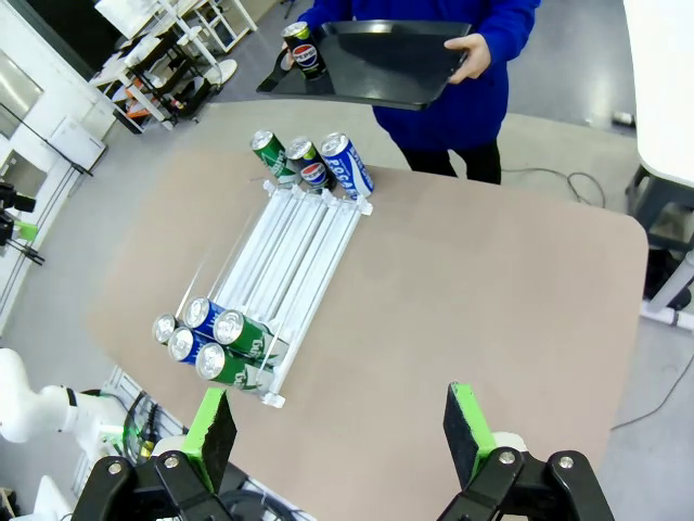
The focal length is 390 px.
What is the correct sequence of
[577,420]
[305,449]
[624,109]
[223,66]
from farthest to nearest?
[223,66], [624,109], [305,449], [577,420]

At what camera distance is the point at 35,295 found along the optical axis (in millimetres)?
2780

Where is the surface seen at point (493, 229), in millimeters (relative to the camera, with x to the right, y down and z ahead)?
(230, -64, 593)

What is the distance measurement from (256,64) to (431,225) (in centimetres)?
278.8

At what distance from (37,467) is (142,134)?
9.410 feet

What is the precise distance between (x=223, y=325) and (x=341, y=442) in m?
0.240

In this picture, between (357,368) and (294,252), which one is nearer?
(357,368)

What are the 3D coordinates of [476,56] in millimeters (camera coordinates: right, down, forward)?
(200, -330, 531)

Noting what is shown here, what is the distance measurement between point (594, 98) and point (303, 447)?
203.6 cm

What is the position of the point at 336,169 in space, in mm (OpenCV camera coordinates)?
(-19, -167, 649)

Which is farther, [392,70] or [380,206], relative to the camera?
[380,206]

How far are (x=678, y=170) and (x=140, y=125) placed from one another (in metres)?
3.699

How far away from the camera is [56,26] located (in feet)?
8.352

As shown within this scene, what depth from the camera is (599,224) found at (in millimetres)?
525

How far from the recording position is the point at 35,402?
651mm

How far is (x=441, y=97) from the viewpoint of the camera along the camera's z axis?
2.550ft

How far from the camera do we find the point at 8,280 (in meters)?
2.910

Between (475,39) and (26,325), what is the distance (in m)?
3.818

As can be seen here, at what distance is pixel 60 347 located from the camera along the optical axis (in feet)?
7.525

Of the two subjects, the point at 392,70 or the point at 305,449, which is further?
the point at 392,70

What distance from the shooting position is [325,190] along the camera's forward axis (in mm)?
714

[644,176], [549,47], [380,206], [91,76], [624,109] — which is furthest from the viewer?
[91,76]

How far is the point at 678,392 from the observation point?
1.006 m
